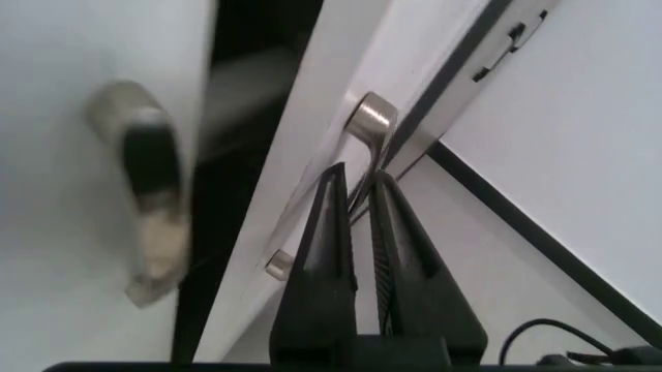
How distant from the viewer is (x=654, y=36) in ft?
1.769
